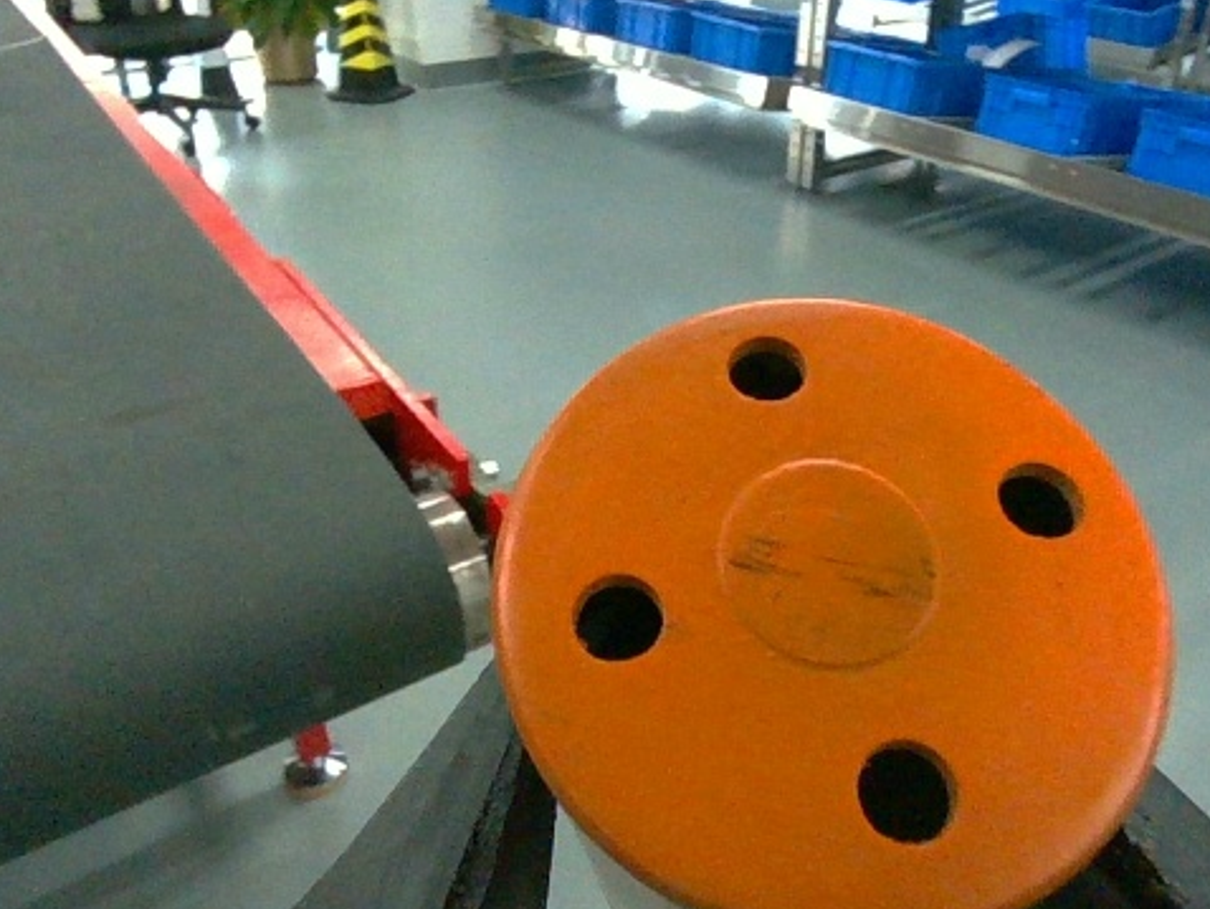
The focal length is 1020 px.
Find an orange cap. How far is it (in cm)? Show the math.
Position in the image: (834, 601)
Edge pixels: (497, 624), (1168, 624)
Size in pixels = 1168 - 497 = 671 px
Actual size ≈ 4.3 cm
Depth = focal length × actual size / size in pixels = 1020 × 4.3 / 671 = 6.5 cm
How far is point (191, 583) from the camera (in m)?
0.439
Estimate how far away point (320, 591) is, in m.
0.447
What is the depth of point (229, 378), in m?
0.597
